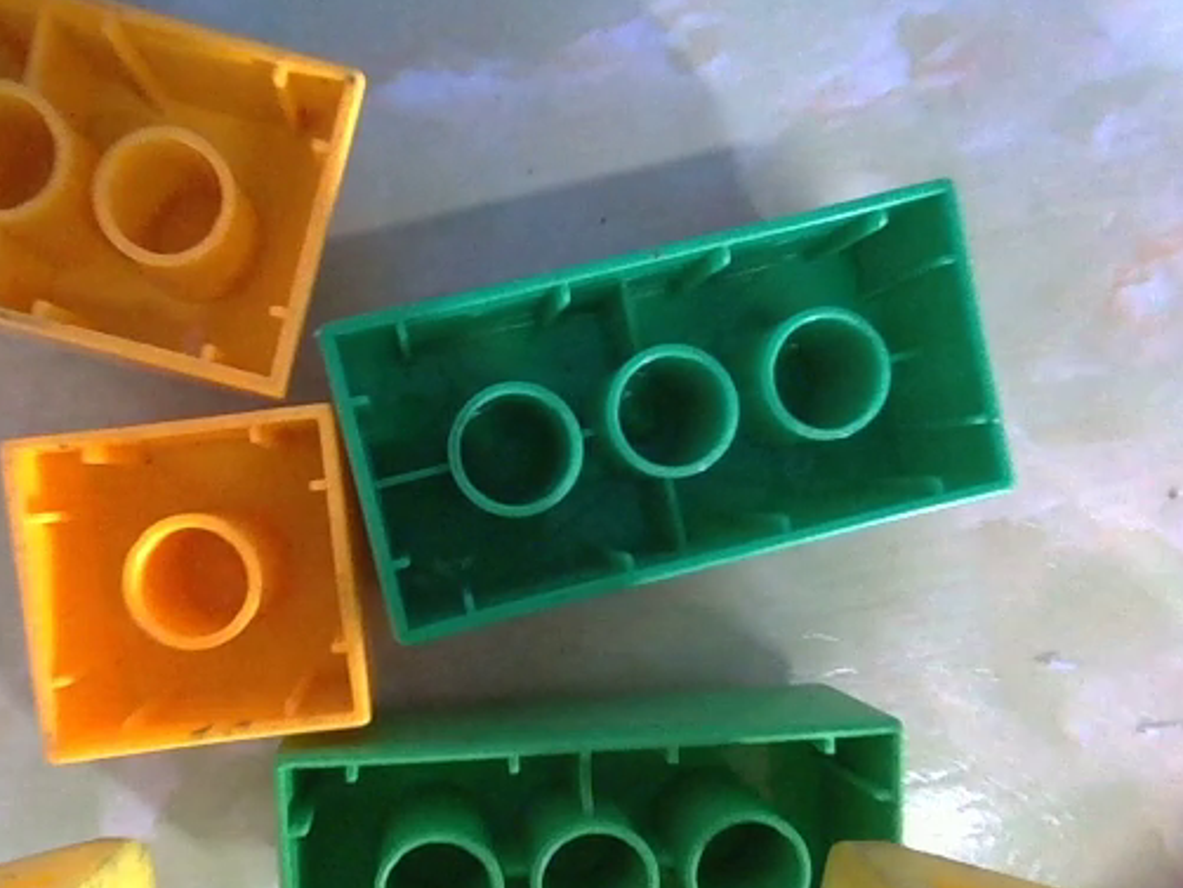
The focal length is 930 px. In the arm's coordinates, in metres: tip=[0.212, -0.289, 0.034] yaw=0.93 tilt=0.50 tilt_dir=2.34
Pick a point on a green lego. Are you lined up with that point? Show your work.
Green lego: pixel (590, 867)
Spot straight below the gripper: (484, 823)
Offset right in the picture ≈ 0.013 m
Offset up in the picture ≈ -0.007 m
Picture right, in the arm's axes = (cos(yaw), sin(yaw)) = (cos(0.93), sin(0.93)) = (0.598, 0.802)
Picture up, in the arm's axes = (-sin(yaw), cos(yaw)) = (-0.802, 0.598)
Move = offset right * picture right + offset up * picture up = 0.013 * (0.598, 0.802) + (-0.007) * (-0.802, 0.598) = (0.013, 0.006) m
Target = tip + move = (0.212, -0.289) + (0.013, 0.006) = (0.225, -0.283) m
Distance to move = sqrt(0.013^2 + 0.006^2) = 0.014 m
Lined up (within 0.02 m)? 0.014 < 0.02, so yes
